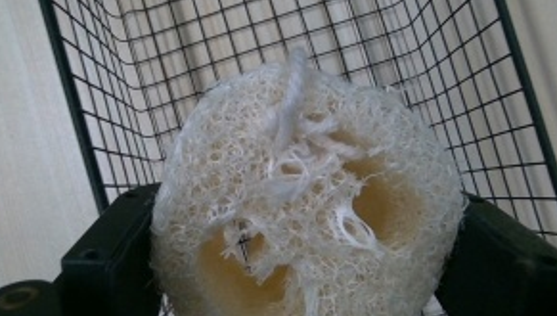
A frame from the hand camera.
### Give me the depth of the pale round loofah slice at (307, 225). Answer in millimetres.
I'd estimate 66 millimetres.

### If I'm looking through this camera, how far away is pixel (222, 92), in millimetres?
64 millimetres or so.

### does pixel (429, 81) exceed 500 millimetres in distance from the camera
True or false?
false

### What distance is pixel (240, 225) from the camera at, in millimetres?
Approximately 68 millimetres.

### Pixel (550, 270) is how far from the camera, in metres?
Around 0.063 metres.

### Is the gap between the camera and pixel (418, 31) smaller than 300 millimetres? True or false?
true

